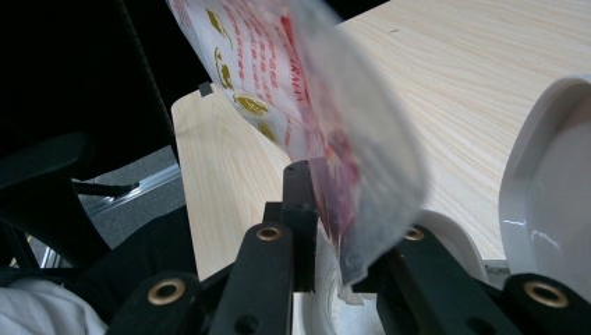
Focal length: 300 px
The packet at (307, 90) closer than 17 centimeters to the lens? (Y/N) Y
